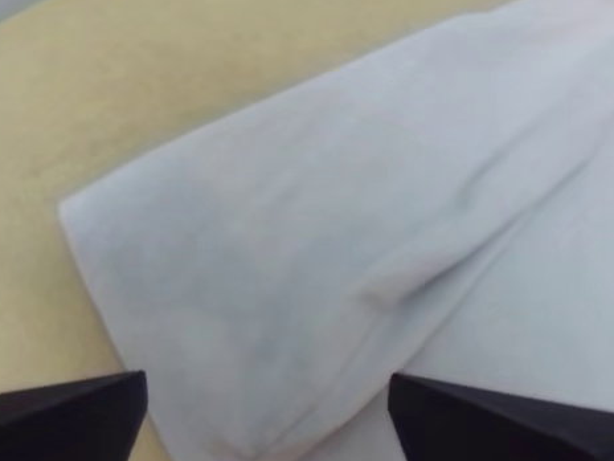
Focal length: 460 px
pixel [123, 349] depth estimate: 147 millimeters
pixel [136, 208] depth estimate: 162 millimeters
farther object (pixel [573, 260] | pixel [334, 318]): pixel [573, 260]
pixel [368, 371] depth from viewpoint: 153 millimeters
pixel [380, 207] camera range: 187 millimeters
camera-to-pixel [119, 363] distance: 151 millimeters
